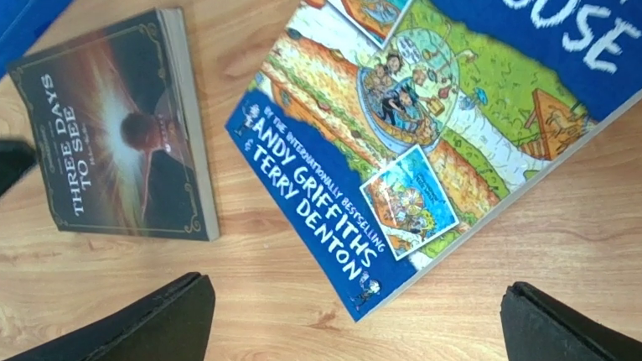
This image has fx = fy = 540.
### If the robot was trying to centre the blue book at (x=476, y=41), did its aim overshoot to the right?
No

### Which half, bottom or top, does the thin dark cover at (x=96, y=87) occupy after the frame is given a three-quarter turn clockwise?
Bottom

